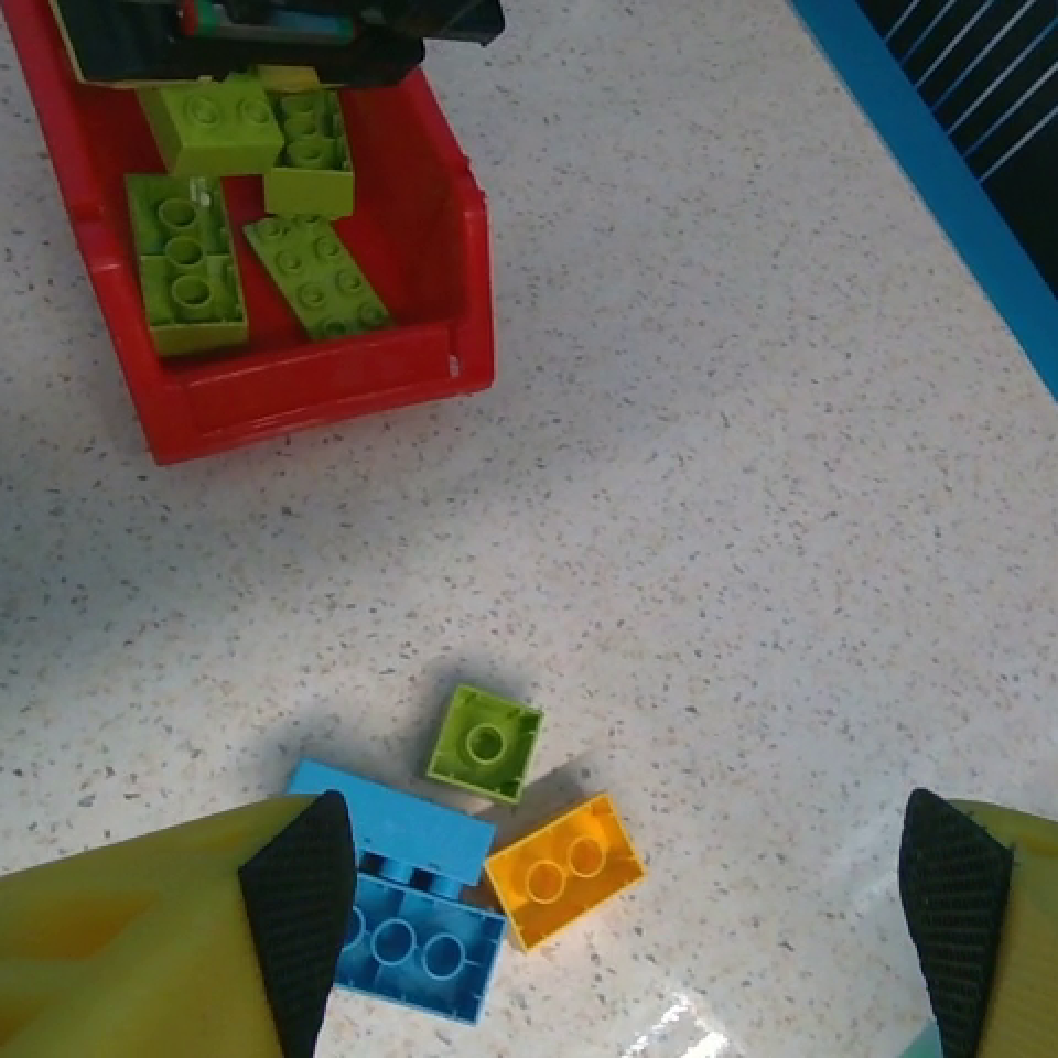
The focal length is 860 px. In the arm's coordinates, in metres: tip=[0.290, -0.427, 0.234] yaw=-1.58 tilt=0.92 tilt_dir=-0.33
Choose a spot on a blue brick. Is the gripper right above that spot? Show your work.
Blue brick: at (415, 951)
Where the gripper would land: (391, 861)
Offset right in the image: about 0.011 m
Offset up in the image: about -0.026 m
Image right, in the arm's axes = (cos(yaw), sin(yaw)) = (cos(-1.58), sin(-1.58)) = (-0.009, -1.000)
Image up, in the arm's axes = (-sin(yaw), cos(yaw)) = (1.000, -0.009)
Move = offset right * image right + offset up * image up = 0.011 * (-0.009, -1.000) + (-0.026) * (1.000, -0.009) = (-0.026, -0.011) m
New position = tip + move = (0.290, -0.427) + (-0.026, -0.011) = (0.264, -0.438) m
Length of the move = sqrt((-0.026)^2 + (-0.011)^2) = 0.028 m
Lined up (within 0.02 m)? 0.028 >= 0.02, so no
